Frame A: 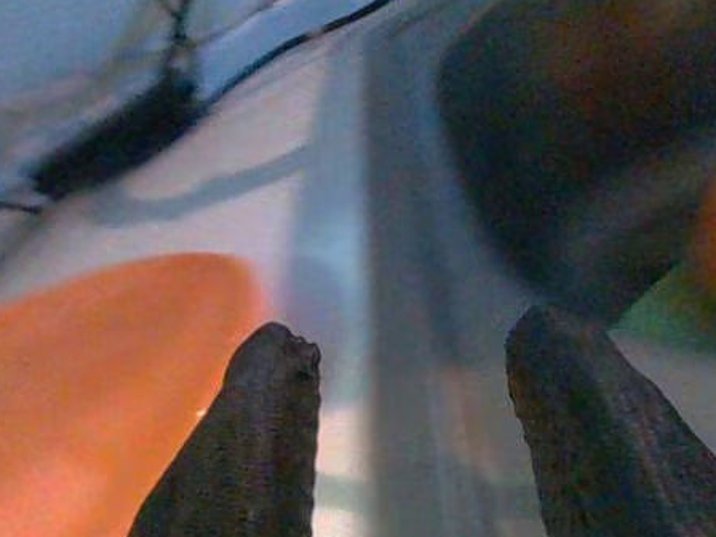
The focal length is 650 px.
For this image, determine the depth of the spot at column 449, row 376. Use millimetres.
151 millimeters
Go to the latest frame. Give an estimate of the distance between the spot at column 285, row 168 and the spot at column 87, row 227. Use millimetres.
159 millimeters
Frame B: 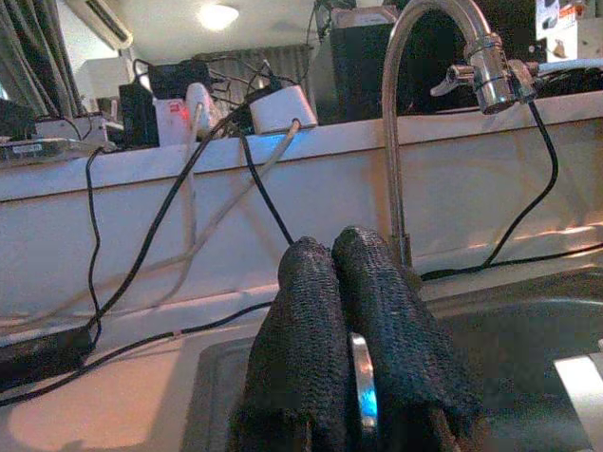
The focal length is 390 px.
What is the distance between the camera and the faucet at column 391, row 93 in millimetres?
437 millimeters
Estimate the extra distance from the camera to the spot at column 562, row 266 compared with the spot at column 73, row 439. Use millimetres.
217 millimeters
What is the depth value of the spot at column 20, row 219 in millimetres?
432 millimeters
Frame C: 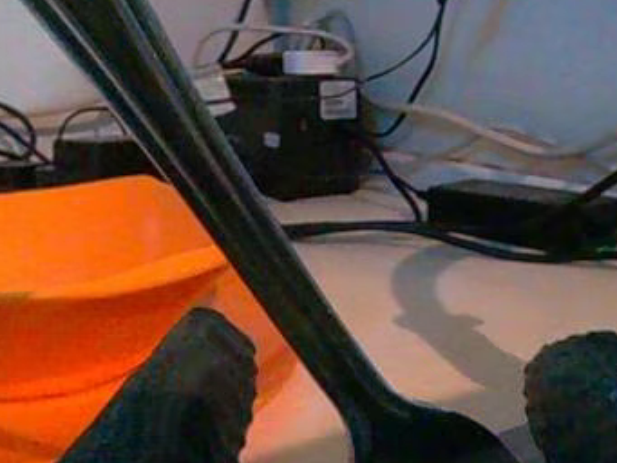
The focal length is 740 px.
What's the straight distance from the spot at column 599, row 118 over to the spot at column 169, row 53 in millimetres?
458 millimeters
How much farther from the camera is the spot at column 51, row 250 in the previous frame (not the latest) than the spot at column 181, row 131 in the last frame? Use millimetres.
364 millimeters
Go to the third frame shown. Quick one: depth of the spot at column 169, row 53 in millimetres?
77 millimeters
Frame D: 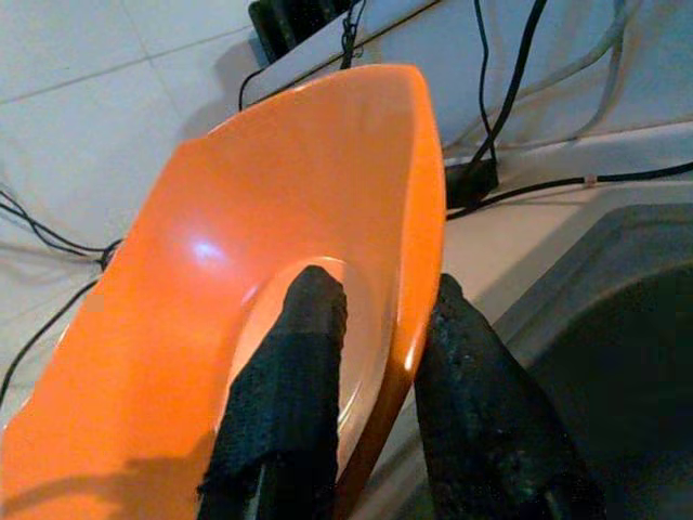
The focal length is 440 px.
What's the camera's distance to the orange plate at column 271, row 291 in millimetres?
220 millimeters
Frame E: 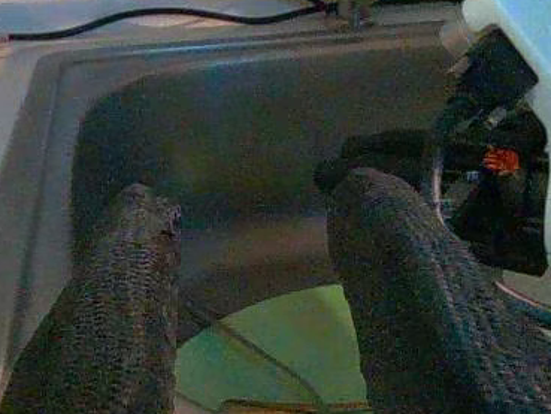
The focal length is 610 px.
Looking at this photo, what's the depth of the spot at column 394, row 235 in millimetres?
83 millimeters
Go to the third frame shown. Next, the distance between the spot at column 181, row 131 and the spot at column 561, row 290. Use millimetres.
361 millimeters
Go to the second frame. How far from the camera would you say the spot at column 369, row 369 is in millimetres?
60 millimeters
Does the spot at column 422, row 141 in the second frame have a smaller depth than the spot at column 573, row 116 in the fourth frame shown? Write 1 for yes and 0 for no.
0
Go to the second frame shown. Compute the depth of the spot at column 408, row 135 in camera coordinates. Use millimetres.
505 millimeters
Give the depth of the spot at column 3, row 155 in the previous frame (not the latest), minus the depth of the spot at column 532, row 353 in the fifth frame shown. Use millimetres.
557 millimeters
